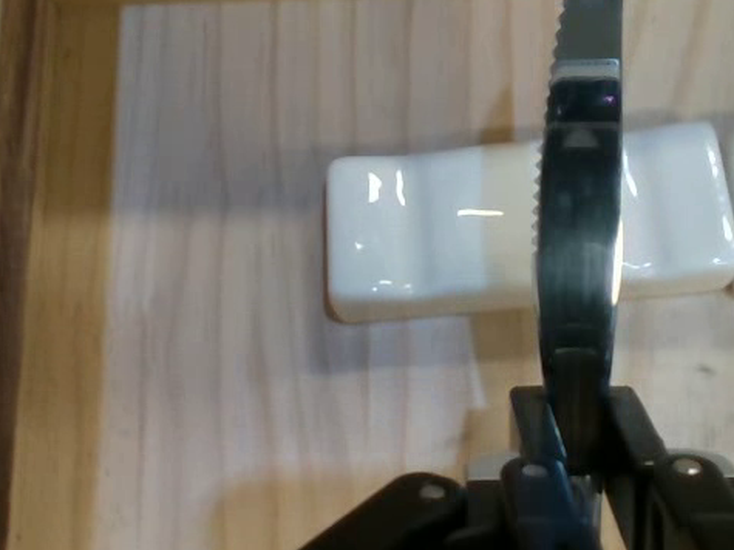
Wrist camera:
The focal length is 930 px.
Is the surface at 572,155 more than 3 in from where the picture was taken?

yes

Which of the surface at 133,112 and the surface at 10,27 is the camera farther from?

surface at 133,112

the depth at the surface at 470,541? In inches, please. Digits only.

5.2

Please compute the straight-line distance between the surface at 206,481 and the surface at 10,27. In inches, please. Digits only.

5.3

